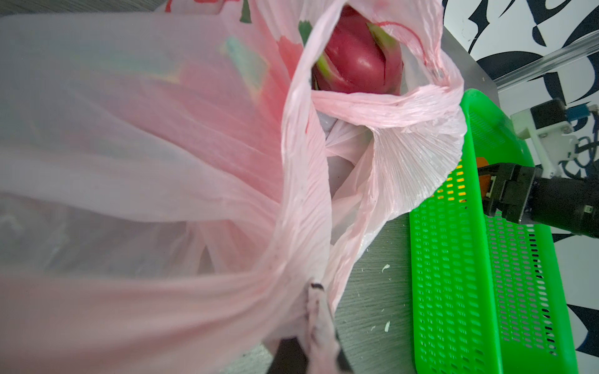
1. How far is the point at x=493, y=352 from where the picture was taken?
18 cm
2. How far does the camera sit from the point at x=439, y=305?
24 cm
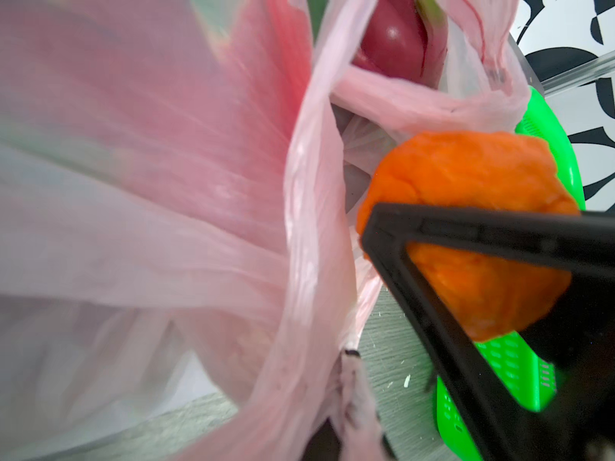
3. How far is the point at x=151, y=446 from where the picture was taken?
14 cm
4. How far does the camera sit from the point at x=346, y=387?
8 cm
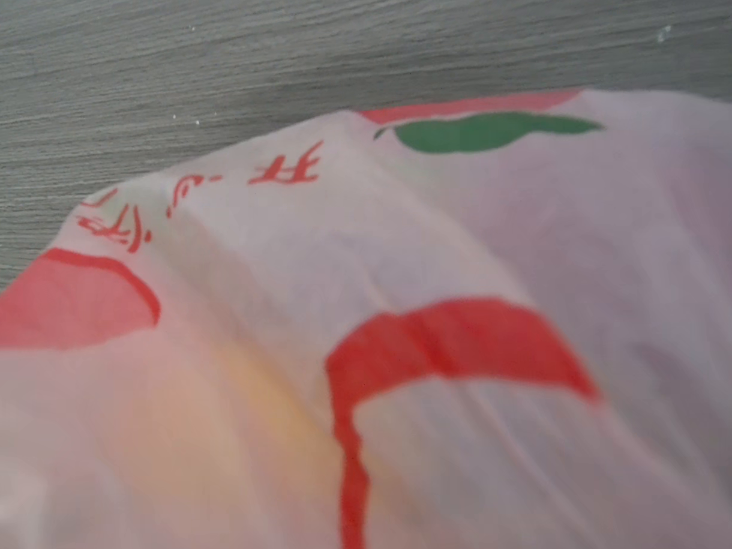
5. How far is the point at x=258, y=75 from where the picture was taken?
19 cm
6. How far does the camera sit from the point at x=696, y=51?
16 cm
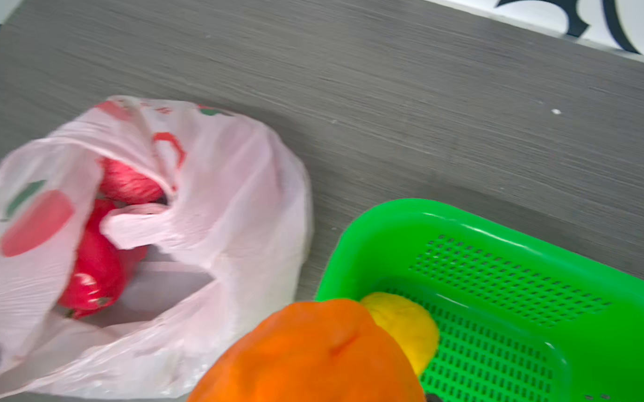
7. How far is the point at x=359, y=57 from where the picture was taken?
41 cm
8. How far does the camera sit from the point at x=571, y=18?
43 cm
